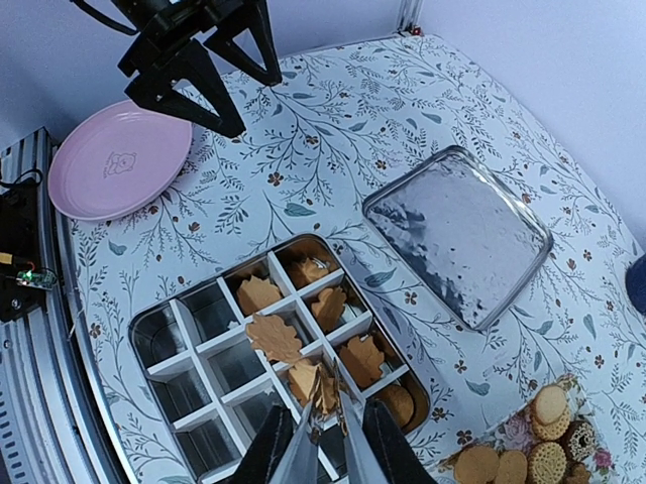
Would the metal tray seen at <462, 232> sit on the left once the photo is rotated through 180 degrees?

Yes

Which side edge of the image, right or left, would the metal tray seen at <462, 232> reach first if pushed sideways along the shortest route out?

Right

